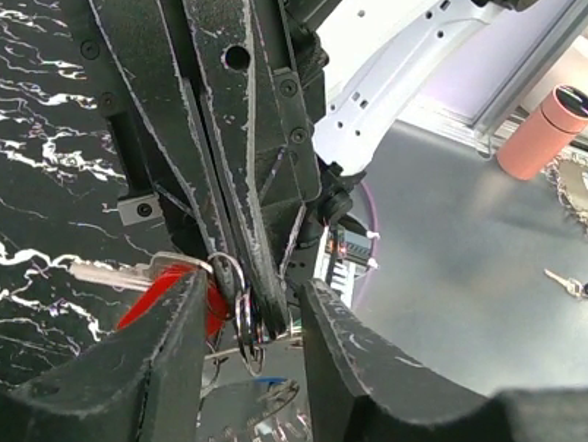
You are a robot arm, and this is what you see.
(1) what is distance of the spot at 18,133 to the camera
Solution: About 64 cm.
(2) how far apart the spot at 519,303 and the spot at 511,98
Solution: About 30 cm.
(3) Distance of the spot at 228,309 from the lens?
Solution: About 16 cm.
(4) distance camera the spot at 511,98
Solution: About 84 cm.
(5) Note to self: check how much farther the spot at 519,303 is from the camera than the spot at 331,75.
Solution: About 37 cm.
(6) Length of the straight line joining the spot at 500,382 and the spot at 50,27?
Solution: About 72 cm.
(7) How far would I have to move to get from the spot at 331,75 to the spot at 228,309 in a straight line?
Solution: About 23 cm.
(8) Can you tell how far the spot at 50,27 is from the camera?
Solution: About 74 cm.
